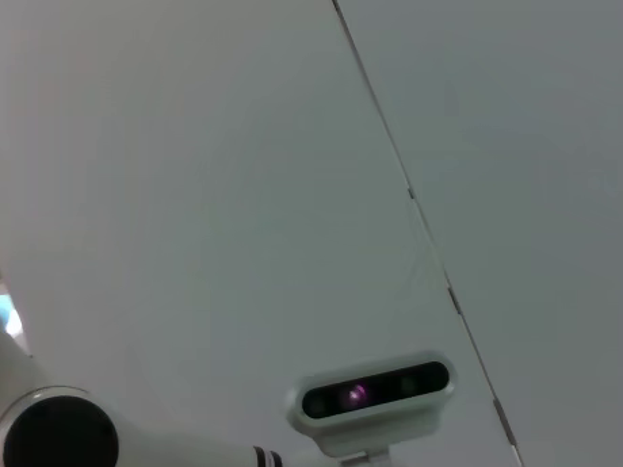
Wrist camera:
Input: Where along the depth axis is the spot at <50, 52>, counting from the camera? (in centimetres) Number only.
Output: 81.5
Input: What is the distance between the camera and the spot at <474, 418>? (in centimetres) Number only.
Output: 76.2
Input: For this image, determine the depth of the spot at <486, 18>. (in centimetres) Number only.
Output: 78.5
Input: How far does the camera sit from the spot at <230, 156>? (in centimetres) Number only.
Output: 79.5
